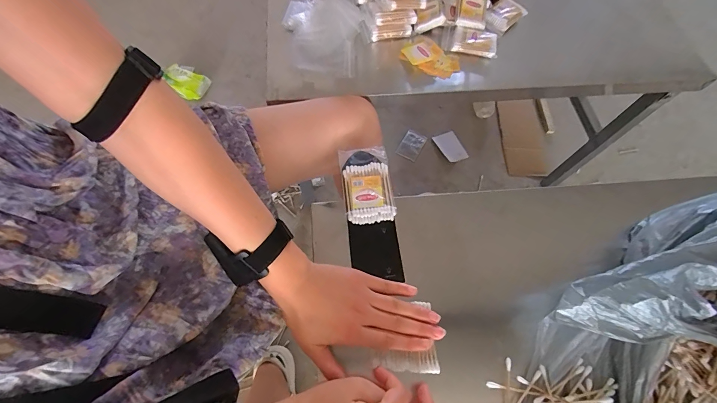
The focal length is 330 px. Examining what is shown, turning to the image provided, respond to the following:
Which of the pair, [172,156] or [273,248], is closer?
[172,156]

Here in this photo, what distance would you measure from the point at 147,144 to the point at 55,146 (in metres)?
0.18

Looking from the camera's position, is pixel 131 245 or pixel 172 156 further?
pixel 131 245

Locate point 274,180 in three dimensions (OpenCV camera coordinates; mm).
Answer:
(-122, -30, 476)

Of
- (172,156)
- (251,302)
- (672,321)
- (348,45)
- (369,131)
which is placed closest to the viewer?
(172,156)

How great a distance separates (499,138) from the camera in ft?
3.63

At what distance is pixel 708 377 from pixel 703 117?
132.0 centimetres

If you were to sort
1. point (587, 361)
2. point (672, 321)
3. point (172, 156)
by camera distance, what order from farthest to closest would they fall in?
point (587, 361)
point (672, 321)
point (172, 156)

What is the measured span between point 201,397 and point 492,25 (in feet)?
2.30

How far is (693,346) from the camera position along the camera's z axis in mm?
356

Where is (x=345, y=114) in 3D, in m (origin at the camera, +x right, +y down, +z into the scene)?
(-0.020, -0.129, 0.479)

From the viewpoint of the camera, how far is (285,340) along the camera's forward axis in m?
0.80

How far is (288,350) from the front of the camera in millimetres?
779

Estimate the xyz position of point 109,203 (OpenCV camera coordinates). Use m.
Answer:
(-0.273, 0.002, 0.356)

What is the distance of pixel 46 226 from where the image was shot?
0.927 feet

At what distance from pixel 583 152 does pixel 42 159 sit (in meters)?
1.07

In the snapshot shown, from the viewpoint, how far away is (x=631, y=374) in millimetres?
334

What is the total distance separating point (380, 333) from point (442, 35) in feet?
1.76

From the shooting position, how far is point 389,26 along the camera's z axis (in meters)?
0.56

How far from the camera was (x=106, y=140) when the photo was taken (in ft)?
0.82

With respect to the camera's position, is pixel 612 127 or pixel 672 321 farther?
pixel 612 127

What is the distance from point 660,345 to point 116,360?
54.4cm

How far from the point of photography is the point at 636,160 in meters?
1.13
